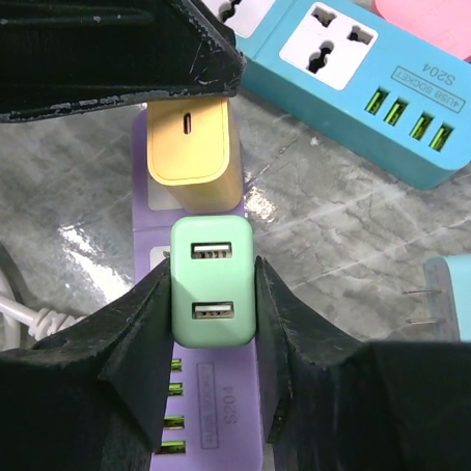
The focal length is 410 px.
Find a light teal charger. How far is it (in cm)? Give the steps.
Location: (214, 309)
Opposite edges: (210, 215), (214, 346)
Size in pixels = √((214 − 210)² + (346 − 215)²) = 131 px
Actual size ≈ 4.2 cm
Depth = focal length × actual size / size in pixels = 410 × 4.2 / 131 = 13.1 cm
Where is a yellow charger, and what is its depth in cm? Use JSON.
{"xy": [193, 134], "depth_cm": 13.5}
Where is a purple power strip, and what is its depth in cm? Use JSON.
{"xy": [218, 403], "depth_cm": 16.2}
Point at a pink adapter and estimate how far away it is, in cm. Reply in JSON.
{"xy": [463, 11], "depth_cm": 19.6}
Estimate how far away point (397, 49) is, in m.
0.180
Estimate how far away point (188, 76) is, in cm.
12.0
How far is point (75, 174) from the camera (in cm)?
21.4
